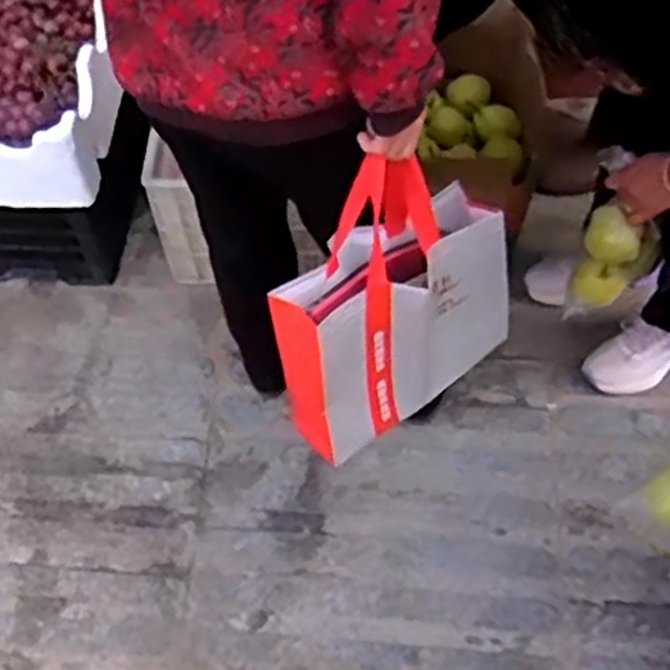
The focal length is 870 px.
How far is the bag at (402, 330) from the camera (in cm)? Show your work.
Opposite edges: (499, 211), (323, 458)
True span ~ 39.3 cm
Apparent span = sqrt((499 - 323)**2 + (458 - 211)**2) = 303 px
Distance = focal length * true span / apparent span = 870 * 39.3 / 303 = 112.8 cm
